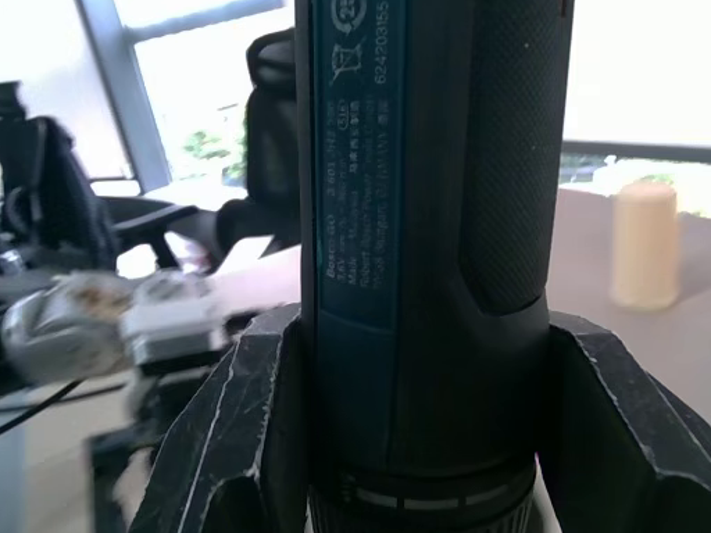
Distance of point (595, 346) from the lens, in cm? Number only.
7.2
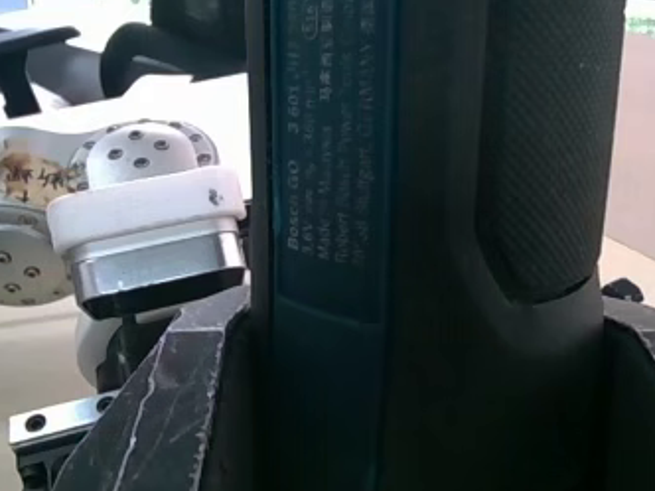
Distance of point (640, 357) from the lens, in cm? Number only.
7.3
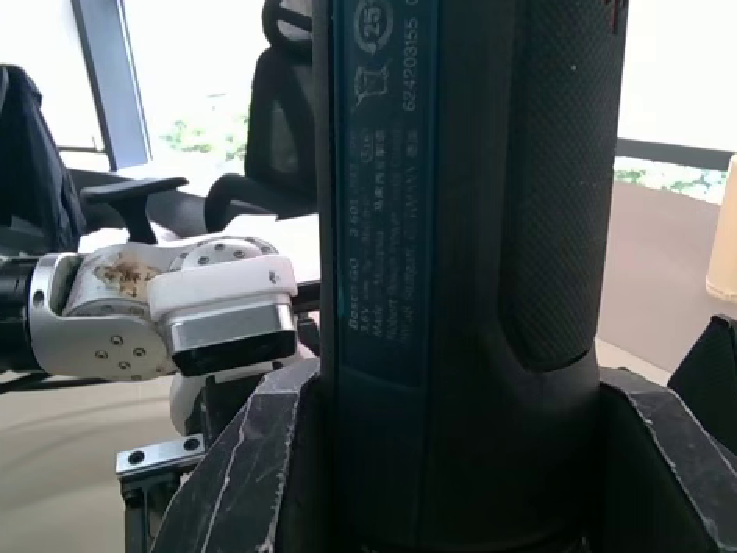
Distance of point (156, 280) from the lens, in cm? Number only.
22.1
